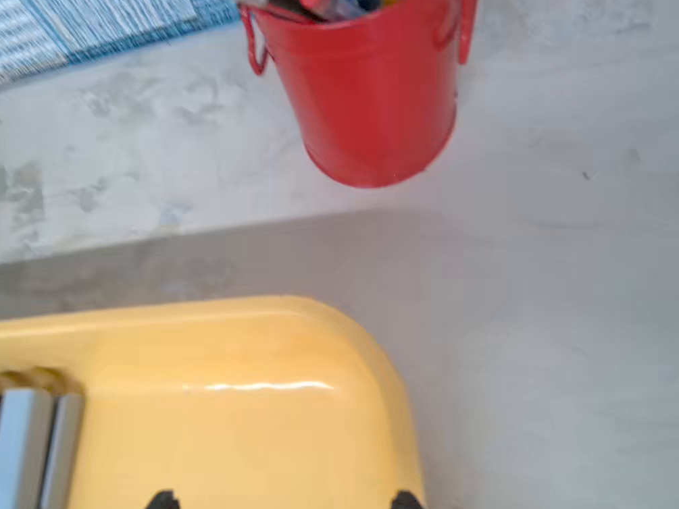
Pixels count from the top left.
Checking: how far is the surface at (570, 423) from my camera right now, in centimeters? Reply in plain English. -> It's roughly 21.6 cm from the lens.
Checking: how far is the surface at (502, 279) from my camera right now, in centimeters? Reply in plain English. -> It's roughly 24.4 cm from the lens.
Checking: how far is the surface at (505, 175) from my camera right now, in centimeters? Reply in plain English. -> It's roughly 26.3 cm from the lens.
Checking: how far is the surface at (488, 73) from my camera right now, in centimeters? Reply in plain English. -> It's roughly 28.8 cm from the lens.
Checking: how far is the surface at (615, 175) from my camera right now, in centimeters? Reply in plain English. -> It's roughly 25.3 cm from the lens.
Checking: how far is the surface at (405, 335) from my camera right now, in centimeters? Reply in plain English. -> It's roughly 24.1 cm from the lens.
